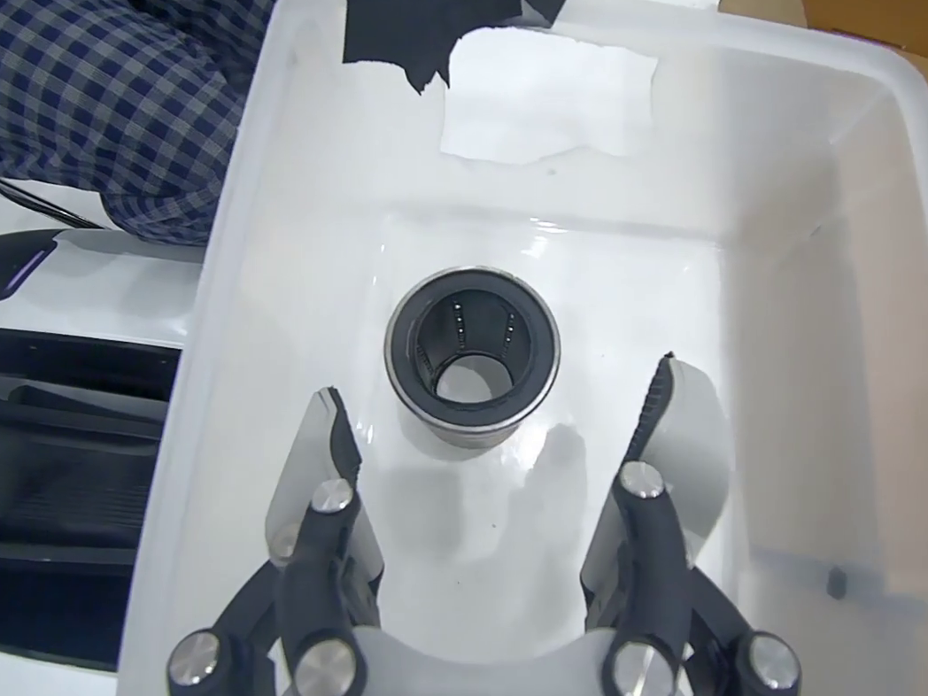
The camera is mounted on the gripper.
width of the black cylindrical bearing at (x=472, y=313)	5.0 cm
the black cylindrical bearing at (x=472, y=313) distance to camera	13.8 cm
